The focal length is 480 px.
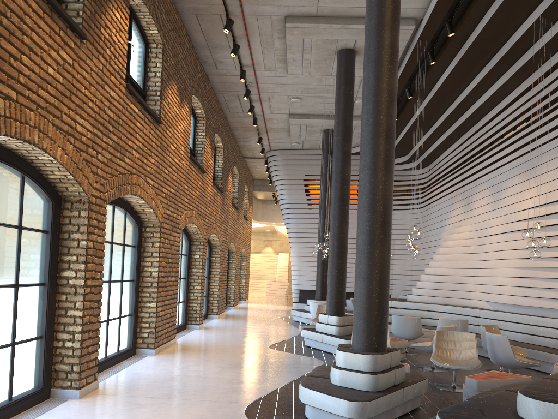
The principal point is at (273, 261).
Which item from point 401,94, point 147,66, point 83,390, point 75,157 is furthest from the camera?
point 401,94

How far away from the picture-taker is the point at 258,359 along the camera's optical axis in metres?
8.23

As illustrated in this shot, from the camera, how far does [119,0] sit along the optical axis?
598cm

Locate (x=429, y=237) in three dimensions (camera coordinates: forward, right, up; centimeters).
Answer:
(1530, 498, 76)

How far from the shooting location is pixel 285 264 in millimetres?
33395

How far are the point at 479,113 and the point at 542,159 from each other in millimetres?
3278

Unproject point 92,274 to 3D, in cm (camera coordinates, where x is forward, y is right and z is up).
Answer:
(553, -208, -14)

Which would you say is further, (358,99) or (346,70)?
(358,99)

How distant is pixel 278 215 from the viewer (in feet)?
101

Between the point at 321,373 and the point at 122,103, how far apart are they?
423cm

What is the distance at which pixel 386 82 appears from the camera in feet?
16.7

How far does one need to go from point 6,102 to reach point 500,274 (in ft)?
30.4

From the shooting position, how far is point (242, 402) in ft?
18.0

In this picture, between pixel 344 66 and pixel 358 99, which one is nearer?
pixel 344 66

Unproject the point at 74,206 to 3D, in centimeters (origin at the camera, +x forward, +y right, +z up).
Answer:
(537, -222, 61)

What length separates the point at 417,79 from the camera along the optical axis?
11.1m

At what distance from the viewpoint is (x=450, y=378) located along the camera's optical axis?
24.1 feet

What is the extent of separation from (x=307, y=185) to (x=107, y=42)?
43.1 feet

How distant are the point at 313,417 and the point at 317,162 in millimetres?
14112

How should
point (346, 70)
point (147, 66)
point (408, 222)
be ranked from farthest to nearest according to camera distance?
point (408, 222), point (346, 70), point (147, 66)

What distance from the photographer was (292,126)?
14760 millimetres

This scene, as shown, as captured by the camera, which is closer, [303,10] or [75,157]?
[75,157]

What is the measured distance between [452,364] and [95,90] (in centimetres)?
560
